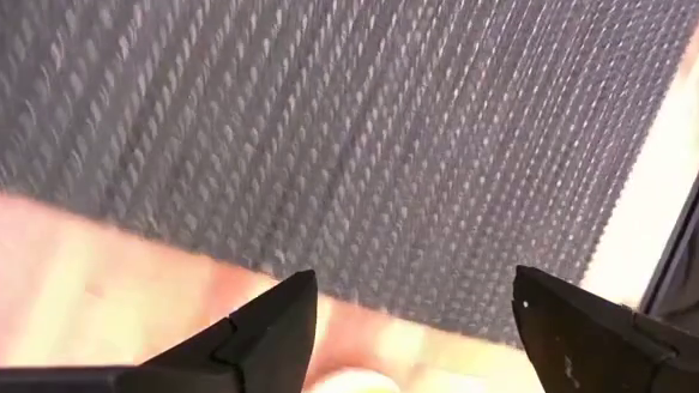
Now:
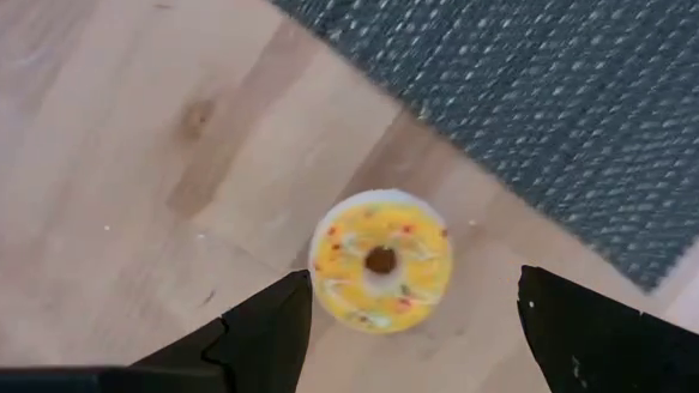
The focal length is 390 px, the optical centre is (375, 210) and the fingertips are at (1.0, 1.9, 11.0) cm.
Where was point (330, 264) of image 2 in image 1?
out of view
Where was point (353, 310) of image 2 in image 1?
out of view
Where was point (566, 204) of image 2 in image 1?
[475, 323]
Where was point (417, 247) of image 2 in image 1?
out of view
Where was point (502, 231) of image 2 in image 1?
[437, 361]
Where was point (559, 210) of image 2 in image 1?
[472, 328]
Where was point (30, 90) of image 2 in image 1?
out of view
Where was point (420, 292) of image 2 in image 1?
out of view
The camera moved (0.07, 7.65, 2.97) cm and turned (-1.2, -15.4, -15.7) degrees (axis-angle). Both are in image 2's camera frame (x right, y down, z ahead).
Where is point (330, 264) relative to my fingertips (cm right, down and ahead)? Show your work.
Match in image 1: out of view, so can't triangulate
Depth ≈ 12.5 cm
Right of the camera = (x - centre x) × depth / focal length = (330 - 375) × 12.5 / 390 = -1.4 cm
Down from the camera = (y - centre y) × depth / focal length = (264 - 210) × 12.5 / 390 = 1.7 cm
From the fingertips = (right, down, depth) - fingertips = (-1.4, 1.7, 12.5) - (1.0, 1.9, 11.0) = (-2.4, -0.2, 1.5) cm
Would closing now pinch that exact spot? maybe
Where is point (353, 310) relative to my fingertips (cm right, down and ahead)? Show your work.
Match in image 1: out of view, so can't triangulate
Depth ≈ 12.8 cm
Right of the camera = (x - centre x) × depth / focal length = (353 - 375) × 12.8 / 390 = -0.7 cm
Down from the camera = (y - centre y) × depth / focal length = (310 - 210) × 12.8 / 390 = 3.3 cm
From the fingertips = (right, down, depth) - fingertips = (-0.7, 3.3, 12.8) - (1.0, 1.9, 11.0) = (-1.7, 1.4, 1.8) cm
Would closing now pinch that exact spot? no
